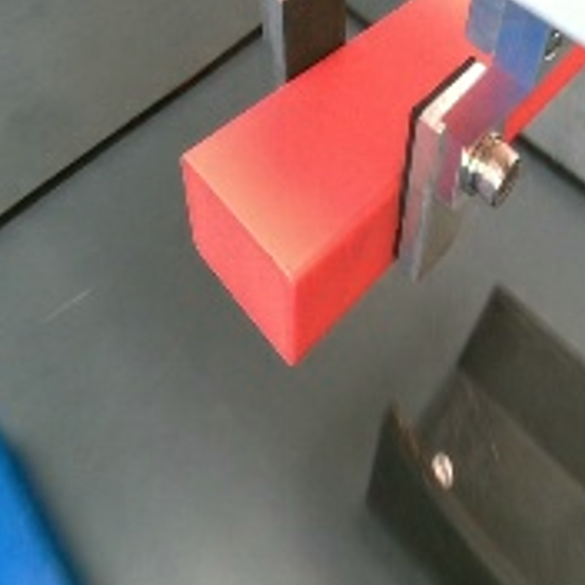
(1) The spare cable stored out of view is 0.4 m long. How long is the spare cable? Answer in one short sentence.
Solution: The spare cable is 0.4 m long.
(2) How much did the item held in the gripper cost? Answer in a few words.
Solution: Can't tell from the photo.
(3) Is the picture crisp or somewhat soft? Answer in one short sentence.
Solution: The picture is somewhat soft and low in detail.
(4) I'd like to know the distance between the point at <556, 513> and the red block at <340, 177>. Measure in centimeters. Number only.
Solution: 19.7
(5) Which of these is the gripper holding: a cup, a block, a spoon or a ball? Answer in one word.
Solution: Block
